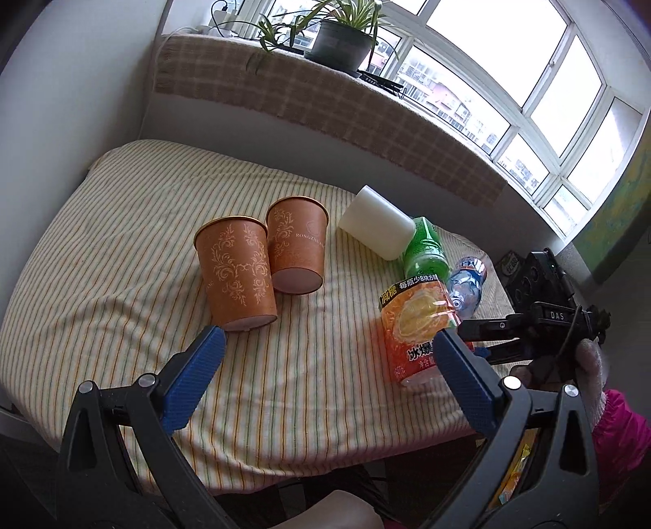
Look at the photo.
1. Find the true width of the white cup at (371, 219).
around 95 millimeters
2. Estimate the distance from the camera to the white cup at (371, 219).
around 330 millimeters
